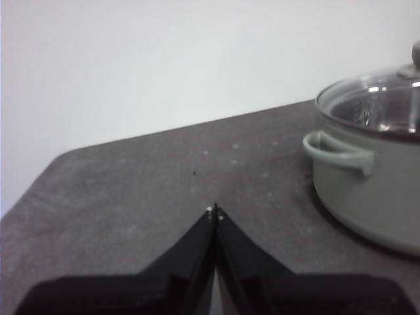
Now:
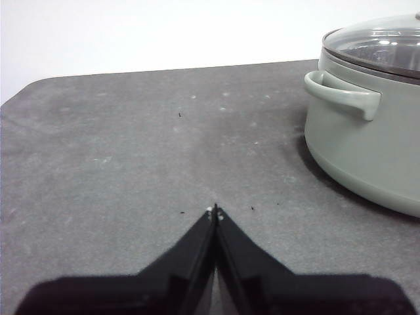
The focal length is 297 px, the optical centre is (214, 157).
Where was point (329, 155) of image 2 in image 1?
[339, 206]
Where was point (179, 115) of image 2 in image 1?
[194, 173]
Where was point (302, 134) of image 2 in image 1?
[312, 182]
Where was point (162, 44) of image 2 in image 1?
[172, 106]
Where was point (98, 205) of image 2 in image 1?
hidden
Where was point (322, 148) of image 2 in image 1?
[332, 200]
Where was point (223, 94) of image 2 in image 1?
[233, 146]
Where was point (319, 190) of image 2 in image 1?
[336, 240]
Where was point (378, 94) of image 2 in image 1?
[372, 154]
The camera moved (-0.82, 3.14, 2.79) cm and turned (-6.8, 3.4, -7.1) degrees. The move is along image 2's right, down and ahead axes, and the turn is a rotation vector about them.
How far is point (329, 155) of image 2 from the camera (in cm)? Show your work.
In image 1: (339, 206)
Lens distortion: small
With the camera's turn undone = (339, 206) rotated by (6.8, -3.4, 7.1) degrees = (313, 183)
Parallax in y = 183 − 155 = 28 px
Pixels from centre = 183 − 157 = 26 px
Depth = (focal length × move down − pixels from centre × move ahead) / parallax = (297 × 3.14 − 26 × 2.79) / 28 = (932.58 − 72.54) / 28 = 860.04 / 28 = 30.7 cm
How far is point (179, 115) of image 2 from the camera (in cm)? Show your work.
In image 1: (194, 173)
Lens distortion: small
With the camera's turn undone = (194, 173) rotated by (6.8, -3.4, 7.1) degrees = (177, 134)
Parallax in y = 134 − 115 = 19 px
Pixels from centre = 134 − 157 = -23 px
Depth = (focal length × move down − pixels from centre × move ahead) / parallax = (297 × 3.14 − (-23) × 2.79) / 19 = (932.58 − (-64.17)) / 19 = 996.75 / 19 = 52.5 cm
